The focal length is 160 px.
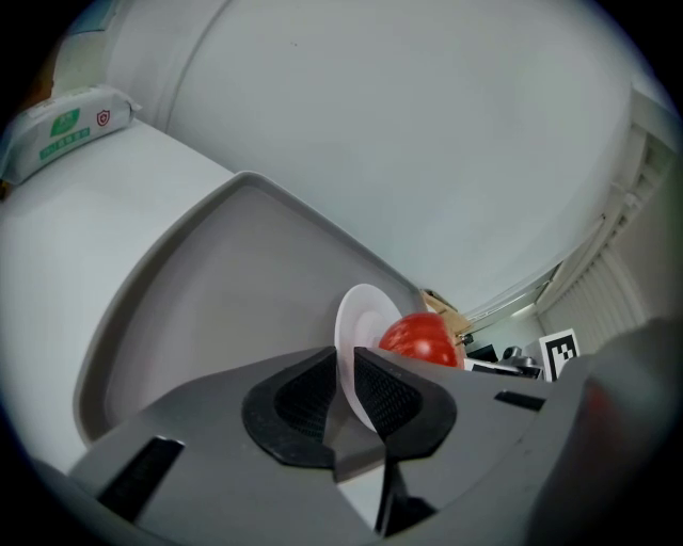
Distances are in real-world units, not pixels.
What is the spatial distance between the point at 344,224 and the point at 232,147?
1.010 ft

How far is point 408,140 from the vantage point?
258 mm

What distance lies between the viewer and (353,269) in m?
0.23

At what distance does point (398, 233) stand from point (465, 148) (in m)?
0.28

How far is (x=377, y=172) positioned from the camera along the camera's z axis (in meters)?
0.31

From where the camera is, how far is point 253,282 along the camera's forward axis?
0.397 feet

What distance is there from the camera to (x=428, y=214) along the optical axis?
1.334ft

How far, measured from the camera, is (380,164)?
298mm

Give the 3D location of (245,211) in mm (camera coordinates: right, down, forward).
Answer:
(-102, -63, 146)

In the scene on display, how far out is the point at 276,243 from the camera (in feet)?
0.51

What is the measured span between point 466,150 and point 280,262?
0.46 metres

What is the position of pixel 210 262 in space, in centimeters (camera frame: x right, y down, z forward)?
(-10.1, -0.7, 10.1)

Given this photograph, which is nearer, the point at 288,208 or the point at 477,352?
the point at 288,208

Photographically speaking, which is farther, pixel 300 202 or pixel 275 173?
pixel 275 173

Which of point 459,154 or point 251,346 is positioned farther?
point 459,154

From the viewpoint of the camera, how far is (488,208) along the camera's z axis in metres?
0.39

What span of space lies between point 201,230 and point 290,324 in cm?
10.8
